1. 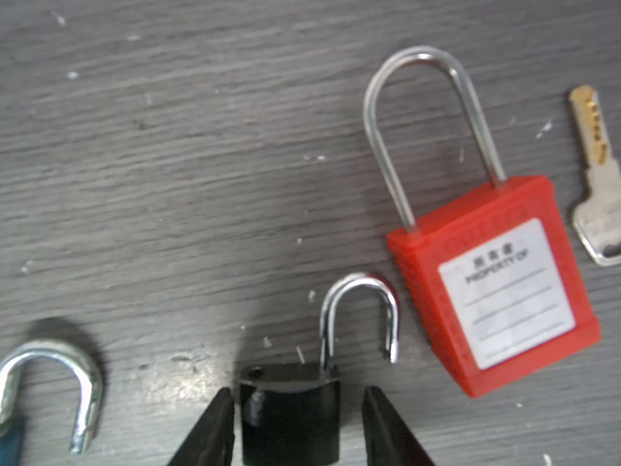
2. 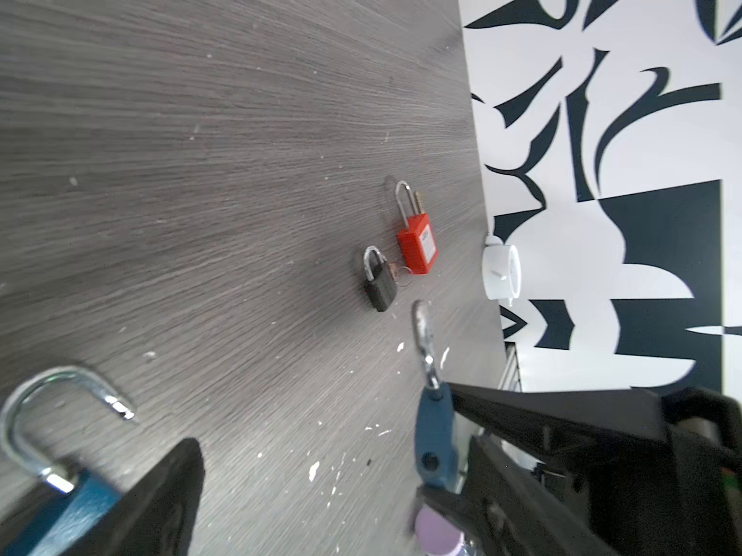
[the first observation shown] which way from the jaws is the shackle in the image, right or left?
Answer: Right
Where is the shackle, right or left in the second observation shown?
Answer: Left
